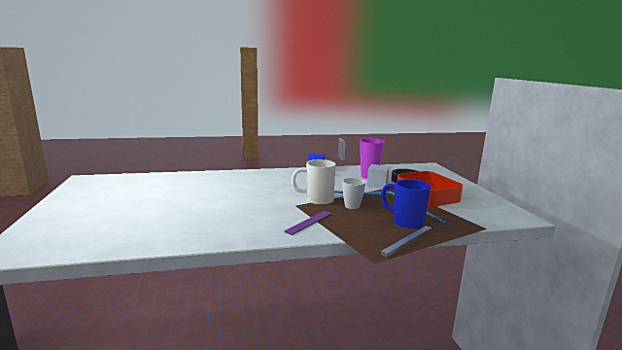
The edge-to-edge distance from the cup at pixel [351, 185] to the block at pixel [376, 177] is 5 inches.
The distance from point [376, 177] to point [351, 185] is 8 inches.
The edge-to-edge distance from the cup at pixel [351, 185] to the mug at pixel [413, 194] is 2 inches.
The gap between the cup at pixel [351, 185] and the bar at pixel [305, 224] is 2 inches.
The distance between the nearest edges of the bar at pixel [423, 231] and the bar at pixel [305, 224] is 7 inches.
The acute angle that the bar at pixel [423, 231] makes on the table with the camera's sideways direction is 45 deg.
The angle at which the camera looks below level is 18 deg.
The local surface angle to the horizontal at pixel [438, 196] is 90 deg.
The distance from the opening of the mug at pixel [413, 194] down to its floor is 3 inches.
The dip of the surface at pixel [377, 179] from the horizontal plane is 90 deg.
